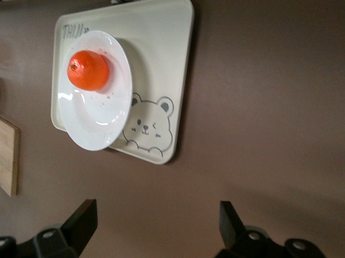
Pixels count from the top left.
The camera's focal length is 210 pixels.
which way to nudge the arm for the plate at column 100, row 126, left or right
Left
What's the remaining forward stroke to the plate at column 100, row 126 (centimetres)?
28.3cm
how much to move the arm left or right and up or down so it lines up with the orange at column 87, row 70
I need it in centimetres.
Left: 14.3cm, up: 14.1cm
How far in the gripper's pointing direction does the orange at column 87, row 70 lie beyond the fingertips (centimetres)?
23.0cm
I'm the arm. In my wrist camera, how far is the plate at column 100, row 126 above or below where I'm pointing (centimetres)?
Up: 3.4cm
